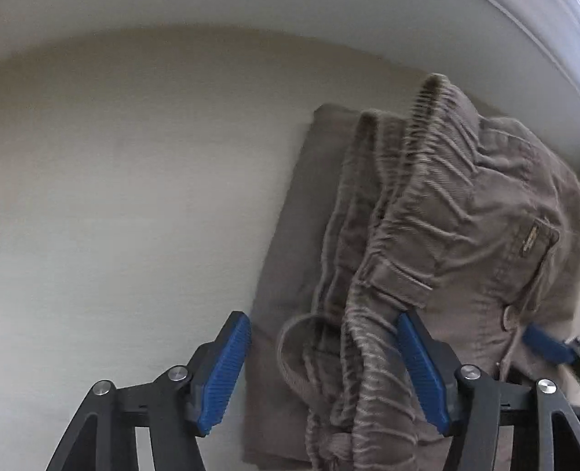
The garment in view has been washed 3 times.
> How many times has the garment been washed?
The garment has been washed 3 times.
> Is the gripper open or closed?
It is open.
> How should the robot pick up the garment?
Grip it firmly through several layers and lift slowly so that it doesn't unfold.
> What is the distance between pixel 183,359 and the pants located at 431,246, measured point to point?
About 171 millimeters.
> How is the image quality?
Slightly soft and grainy.
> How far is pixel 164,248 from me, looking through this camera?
About 183 millimeters.
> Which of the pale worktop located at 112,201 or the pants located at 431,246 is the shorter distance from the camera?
The pants.
